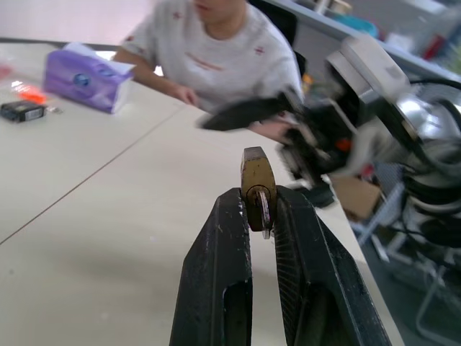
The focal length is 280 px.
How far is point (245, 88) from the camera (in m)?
0.814
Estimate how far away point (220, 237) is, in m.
0.069
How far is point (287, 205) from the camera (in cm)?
8.1
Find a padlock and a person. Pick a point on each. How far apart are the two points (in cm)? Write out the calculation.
Padlock: pixel (257, 181), depth: about 9.7 cm
Person: pixel (222, 44), depth: about 77.9 cm
Offset across the image: about 36.6 cm
Depth offset = 77.9 - 9.7 = 68.2 cm
Distance = sqrt(offset across the image^2 + depth offset^2) = sqrt(36.6^2 + 68.2^2) = 77.4 cm
